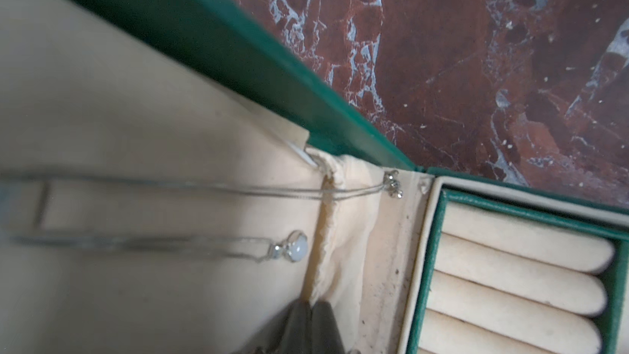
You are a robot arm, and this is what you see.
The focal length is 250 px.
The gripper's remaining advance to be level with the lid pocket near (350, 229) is 1.9 cm.
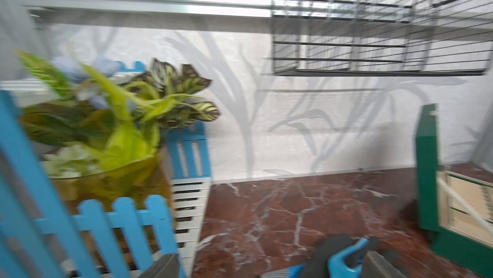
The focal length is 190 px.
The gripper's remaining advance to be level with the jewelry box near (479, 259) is 14.6 cm.
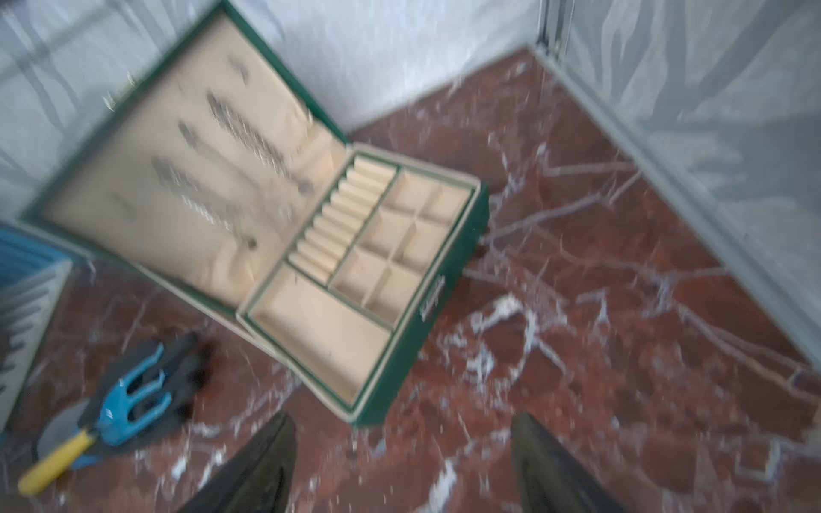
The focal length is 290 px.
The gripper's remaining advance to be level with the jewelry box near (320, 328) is 16.5 cm.
